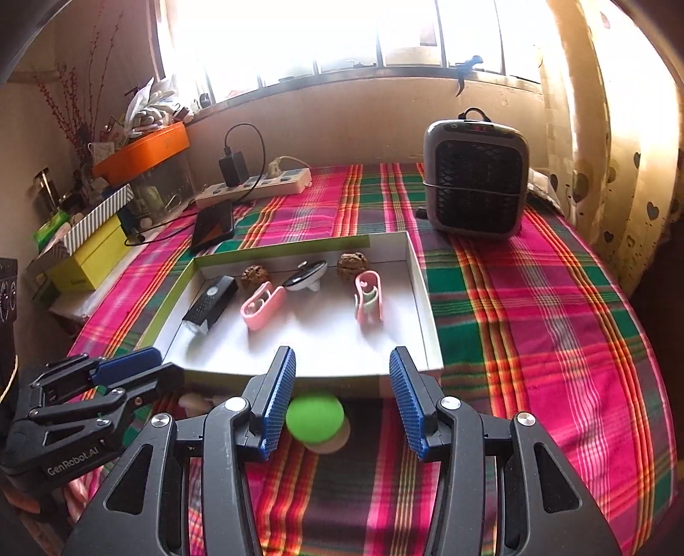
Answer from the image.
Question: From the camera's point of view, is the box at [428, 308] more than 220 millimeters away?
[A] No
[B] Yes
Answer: A

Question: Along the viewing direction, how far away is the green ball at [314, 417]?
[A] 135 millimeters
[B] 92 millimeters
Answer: A

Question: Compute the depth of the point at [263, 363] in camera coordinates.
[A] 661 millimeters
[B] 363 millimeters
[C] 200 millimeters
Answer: C

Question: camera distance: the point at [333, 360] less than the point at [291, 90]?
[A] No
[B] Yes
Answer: B

